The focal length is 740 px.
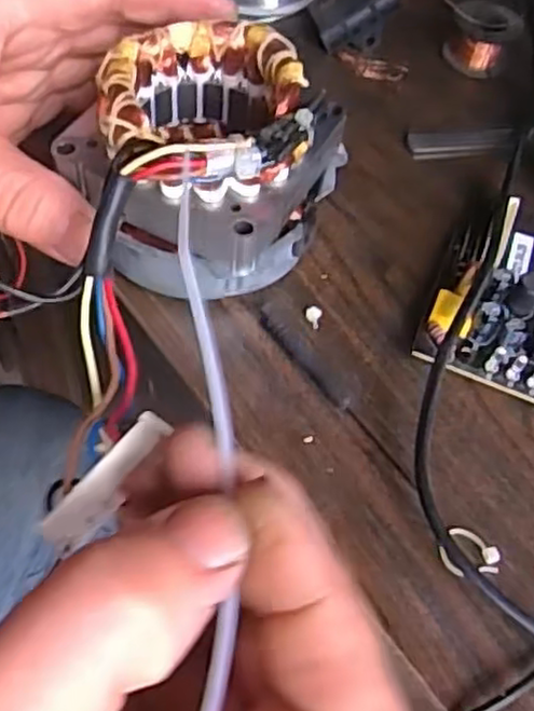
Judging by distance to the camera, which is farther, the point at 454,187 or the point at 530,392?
the point at 454,187

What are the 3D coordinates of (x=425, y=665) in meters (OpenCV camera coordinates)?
(0.041, 0.081, 0.195)

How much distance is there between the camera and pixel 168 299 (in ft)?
0.81

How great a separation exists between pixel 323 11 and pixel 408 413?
19.5cm

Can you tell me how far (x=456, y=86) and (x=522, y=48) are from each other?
0.111 ft

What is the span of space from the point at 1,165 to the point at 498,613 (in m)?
0.19

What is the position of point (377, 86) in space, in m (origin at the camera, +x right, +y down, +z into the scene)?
(0.047, -0.115, 0.321)

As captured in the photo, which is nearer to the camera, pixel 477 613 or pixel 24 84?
pixel 477 613

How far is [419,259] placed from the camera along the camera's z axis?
27.1 cm

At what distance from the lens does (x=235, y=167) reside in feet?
0.67

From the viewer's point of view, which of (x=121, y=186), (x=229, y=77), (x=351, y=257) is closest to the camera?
(x=121, y=186)

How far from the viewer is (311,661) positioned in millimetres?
125

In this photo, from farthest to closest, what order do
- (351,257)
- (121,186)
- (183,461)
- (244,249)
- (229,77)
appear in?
(351,257), (229,77), (244,249), (121,186), (183,461)

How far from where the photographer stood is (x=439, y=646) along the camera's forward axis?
19.8 centimetres

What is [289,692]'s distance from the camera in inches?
4.89

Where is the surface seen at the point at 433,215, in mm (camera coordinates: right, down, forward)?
(63, -53, 285)

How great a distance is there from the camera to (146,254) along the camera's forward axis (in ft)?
0.75

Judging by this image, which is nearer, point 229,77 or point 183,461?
point 183,461

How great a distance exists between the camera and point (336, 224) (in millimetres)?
275

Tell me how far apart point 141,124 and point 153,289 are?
0.06m

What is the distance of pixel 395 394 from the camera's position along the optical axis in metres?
0.24

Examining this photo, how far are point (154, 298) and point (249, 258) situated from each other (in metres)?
0.04

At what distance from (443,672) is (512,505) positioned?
54 mm
